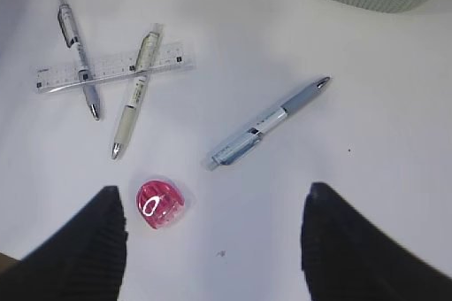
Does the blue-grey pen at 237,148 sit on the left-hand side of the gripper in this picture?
No

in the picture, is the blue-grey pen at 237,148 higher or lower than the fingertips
Higher

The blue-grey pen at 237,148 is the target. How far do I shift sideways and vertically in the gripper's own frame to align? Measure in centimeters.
3.0cm right, then 13.6cm down

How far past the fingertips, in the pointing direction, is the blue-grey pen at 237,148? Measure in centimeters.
About 25.9cm

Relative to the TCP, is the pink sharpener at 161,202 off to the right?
No

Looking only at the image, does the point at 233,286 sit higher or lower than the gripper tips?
Lower

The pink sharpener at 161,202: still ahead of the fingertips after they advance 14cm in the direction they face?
Yes

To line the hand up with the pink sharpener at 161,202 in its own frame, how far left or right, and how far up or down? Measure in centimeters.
4.2cm left, then 17.5cm down

